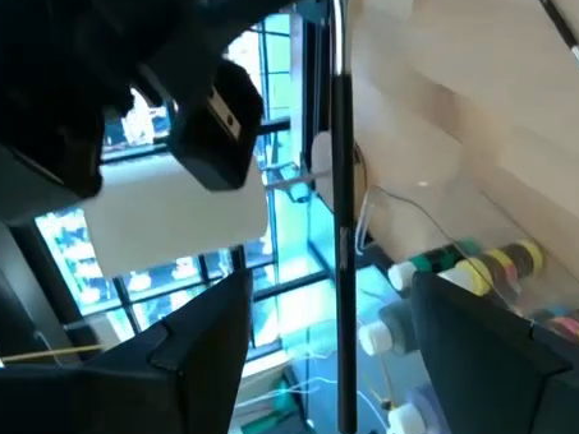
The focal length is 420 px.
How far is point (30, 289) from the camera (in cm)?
326.5
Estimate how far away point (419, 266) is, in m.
0.437
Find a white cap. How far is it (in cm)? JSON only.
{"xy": [375, 333], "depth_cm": 38.6}
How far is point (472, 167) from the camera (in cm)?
43.7
